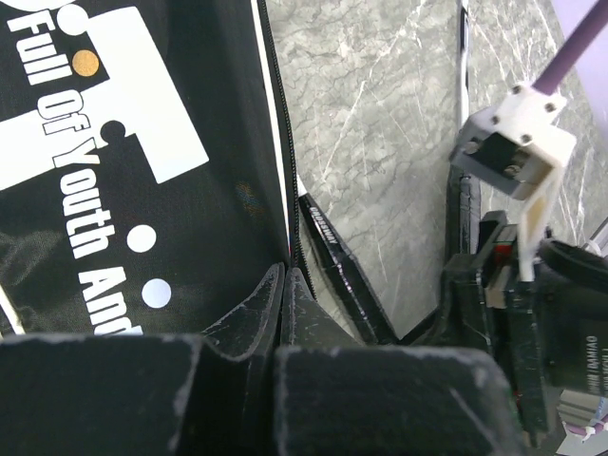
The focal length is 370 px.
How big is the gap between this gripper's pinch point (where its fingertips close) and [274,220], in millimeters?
47

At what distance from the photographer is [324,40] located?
0.282 m

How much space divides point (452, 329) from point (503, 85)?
1.075 feet

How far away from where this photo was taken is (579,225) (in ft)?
1.412

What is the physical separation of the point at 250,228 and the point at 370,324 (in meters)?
0.117

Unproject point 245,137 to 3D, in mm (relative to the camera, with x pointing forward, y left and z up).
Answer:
(188, 29, 47)

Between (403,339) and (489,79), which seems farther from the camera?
(489,79)

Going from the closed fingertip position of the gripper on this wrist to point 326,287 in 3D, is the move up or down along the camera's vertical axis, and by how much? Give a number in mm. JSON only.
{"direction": "down", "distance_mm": 22}

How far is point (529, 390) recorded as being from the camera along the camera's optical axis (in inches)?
6.38

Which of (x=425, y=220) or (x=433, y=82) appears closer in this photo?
(x=425, y=220)

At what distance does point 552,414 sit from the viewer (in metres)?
0.168

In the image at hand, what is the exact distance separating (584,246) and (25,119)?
0.526 m

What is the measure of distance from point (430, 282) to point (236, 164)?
0.201 meters

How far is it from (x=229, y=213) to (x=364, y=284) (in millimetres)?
113

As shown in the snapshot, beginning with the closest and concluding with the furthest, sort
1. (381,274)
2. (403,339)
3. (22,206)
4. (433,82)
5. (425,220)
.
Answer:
(22,206), (403,339), (381,274), (425,220), (433,82)

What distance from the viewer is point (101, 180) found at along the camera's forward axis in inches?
6.49

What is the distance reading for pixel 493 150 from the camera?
156 millimetres

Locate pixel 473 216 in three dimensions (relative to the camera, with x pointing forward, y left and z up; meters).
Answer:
(0.312, -0.144, 0.012)

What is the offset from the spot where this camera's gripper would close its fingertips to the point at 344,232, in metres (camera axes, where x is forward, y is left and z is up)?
(0.123, -0.036, 0.016)

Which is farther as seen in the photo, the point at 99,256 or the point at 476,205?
the point at 476,205

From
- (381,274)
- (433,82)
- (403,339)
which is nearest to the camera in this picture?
(403,339)

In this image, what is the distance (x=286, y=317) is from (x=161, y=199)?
0.107 meters

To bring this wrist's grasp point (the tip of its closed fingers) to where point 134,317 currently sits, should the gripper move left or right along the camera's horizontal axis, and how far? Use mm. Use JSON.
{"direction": "left", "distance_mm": 70}

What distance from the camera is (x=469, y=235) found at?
1.022ft

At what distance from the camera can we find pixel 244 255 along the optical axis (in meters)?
0.184

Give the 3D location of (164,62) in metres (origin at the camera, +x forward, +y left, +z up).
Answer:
(0.176, 0.066, 0.080)

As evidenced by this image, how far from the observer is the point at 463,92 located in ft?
1.158
